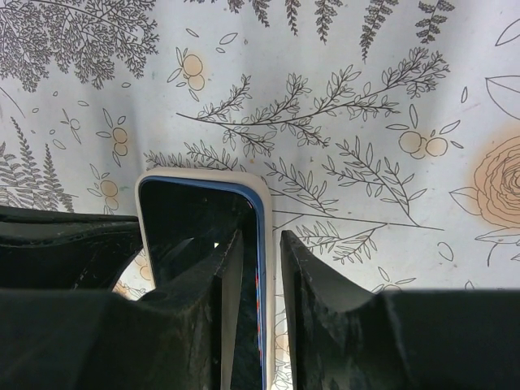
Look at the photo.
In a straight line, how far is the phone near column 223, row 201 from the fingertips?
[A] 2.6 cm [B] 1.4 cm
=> A
